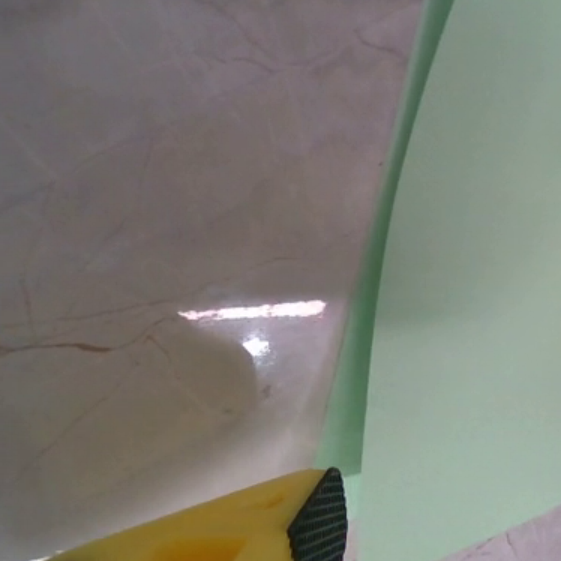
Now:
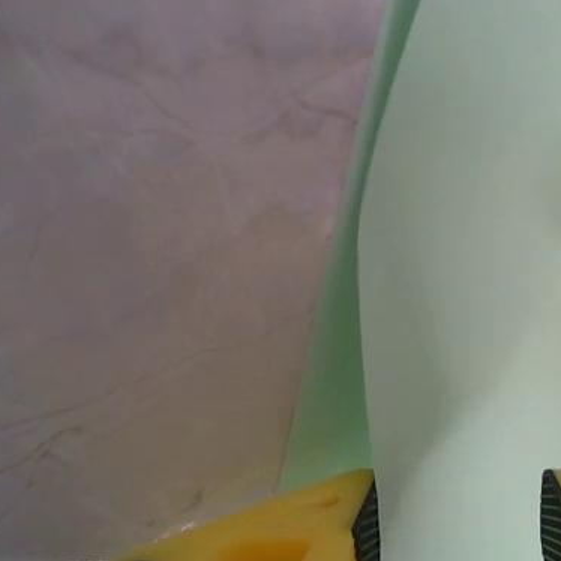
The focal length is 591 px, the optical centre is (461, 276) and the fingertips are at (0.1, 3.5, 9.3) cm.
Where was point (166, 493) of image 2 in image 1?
[241, 386]
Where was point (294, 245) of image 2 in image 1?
[352, 169]
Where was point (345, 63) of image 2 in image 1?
[400, 6]
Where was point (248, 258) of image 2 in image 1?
[314, 178]
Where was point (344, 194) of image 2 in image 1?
[395, 125]
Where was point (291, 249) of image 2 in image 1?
[349, 173]
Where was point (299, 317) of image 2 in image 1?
[354, 234]
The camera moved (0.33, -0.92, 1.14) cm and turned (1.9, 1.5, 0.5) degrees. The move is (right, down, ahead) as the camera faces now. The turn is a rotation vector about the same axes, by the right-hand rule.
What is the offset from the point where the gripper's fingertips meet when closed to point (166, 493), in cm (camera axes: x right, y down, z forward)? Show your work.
In image 1: (241, 386)
Lens distortion: small
With the camera's turn undone = (241, 386) rotated by (-1.9, -1.5, -0.5) degrees = (223, 410)
Shift in y = 410 - 493 = -83 px
Pixels from centre = 410 - 276 = 134 px
Depth = (focal length * move down - pixels from centre * move ahead) / shift = (591 * (-0.92) - 134 * 1.14) / (-83) = (-543.72 - 152.76) / (-83) = -696.48 / (-83) = 8.4 cm
Right of the camera = (x - centre x) * depth / focal length = (166 - 461) * 8.4 / 591 = -4.2 cm
Down from the camera = (y - centre y) * depth / focal length = (493 - 276) * 8.4 / 591 = 3.1 cm
Offset = (right, down, depth) - fingertips = (-4.2, 3.1, 8.4) - (0.1, 3.5, 9.3) = (-4.3, -0.4, -0.9) cm
Is that point where the fingertips would close? maybe
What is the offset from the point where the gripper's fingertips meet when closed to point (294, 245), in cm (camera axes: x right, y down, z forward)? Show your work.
In image 1: (352, 169)
Lens distortion: small
With the camera's turn undone = (352, 169) rotated by (-1.9, -1.5, -0.5) degrees = (336, 190)
Shift in y = 190 - 245 = -55 px
Pixels from centre = 190 - 276 = -86 px
Depth = (focal length * move down - pixels from centre * move ahead) / shift = (591 * (-0.92) - (-86) * 1.14) / (-55) = (-543.72 - (-98.04)) / (-55) = -445.68 / (-55) = 8.1 cm
Right of the camera = (x - centre x) * depth / focal length = (294 - 461) * 8.1 / 591 = -2.3 cm
Down from the camera = (y - centre y) * depth / focal length = (245 - 276) * 8.1 / 591 = -0.4 cm
Offset = (right, down, depth) - fingertips = (-2.3, -0.4, 8.1) - (0.1, 3.5, 9.3) = (-2.4, -3.9, -1.2) cm
Is that point where the fingertips would close? no
